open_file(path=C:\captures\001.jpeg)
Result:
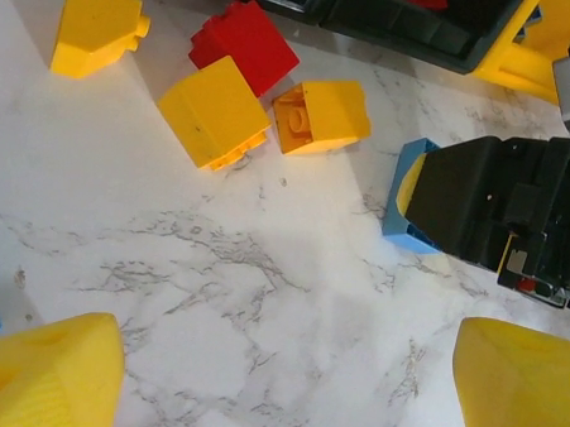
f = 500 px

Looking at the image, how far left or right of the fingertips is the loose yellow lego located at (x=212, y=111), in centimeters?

Approximately 3.5 cm left.

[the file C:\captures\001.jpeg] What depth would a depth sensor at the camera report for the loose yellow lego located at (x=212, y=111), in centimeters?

It's about 22.2 cm away.

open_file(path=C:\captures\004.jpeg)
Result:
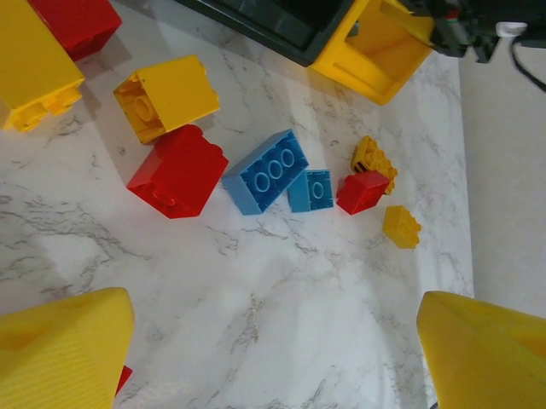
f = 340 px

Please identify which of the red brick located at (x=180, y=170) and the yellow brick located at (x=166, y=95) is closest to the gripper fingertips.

The answer is the red brick.

